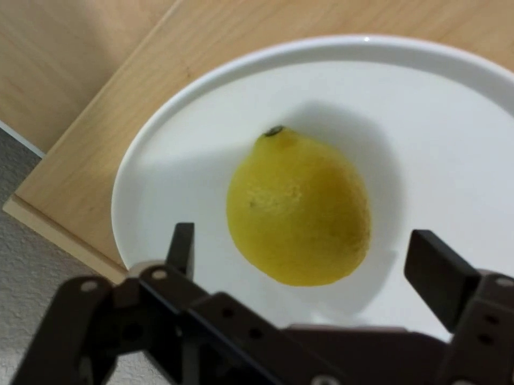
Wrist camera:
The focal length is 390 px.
What distance separates the fruit from the camera, in m? Roughly is fine.
Answer: 0.17 meters.
is the fruit over 0.03 meters wide
Return a boolean.
Answer: True
